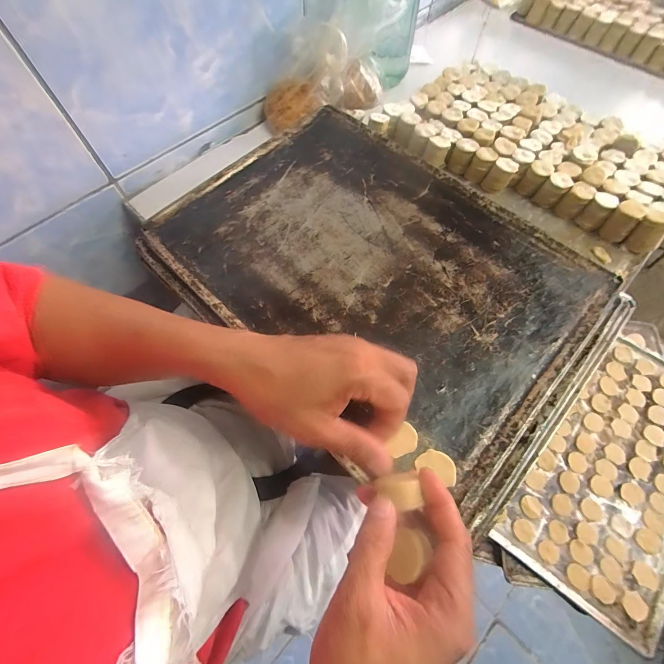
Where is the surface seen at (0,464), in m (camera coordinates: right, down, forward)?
(-0.169, 0.068, 0.158)

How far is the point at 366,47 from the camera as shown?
0.506 m

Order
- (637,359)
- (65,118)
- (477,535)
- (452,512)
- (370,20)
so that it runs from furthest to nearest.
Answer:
(637,359) > (370,20) > (65,118) > (477,535) > (452,512)

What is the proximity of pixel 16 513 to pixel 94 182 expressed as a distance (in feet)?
1.492

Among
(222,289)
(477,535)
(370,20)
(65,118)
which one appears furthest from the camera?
(370,20)

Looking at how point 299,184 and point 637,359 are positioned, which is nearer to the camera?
point 299,184

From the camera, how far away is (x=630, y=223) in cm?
42.9

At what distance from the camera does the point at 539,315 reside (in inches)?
12.96

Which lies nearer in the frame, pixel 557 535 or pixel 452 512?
pixel 452 512

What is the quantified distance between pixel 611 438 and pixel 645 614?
23.7 cm

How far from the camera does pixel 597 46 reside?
2.237 feet

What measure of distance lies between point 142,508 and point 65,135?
1.522 feet

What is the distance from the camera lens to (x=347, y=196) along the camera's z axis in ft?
1.321

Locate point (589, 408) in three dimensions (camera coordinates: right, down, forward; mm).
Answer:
(458, 136, 550)

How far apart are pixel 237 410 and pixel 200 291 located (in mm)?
222

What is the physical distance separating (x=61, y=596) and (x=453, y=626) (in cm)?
21.7

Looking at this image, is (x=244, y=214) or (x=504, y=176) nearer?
(x=244, y=214)

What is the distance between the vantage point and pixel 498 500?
0.268 meters

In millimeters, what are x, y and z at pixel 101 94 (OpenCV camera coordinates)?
(-292, -301, 393)

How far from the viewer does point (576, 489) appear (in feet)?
1.628

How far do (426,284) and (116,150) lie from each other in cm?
47.2

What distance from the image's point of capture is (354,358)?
21.5 centimetres

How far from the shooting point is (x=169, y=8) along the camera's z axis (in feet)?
1.241
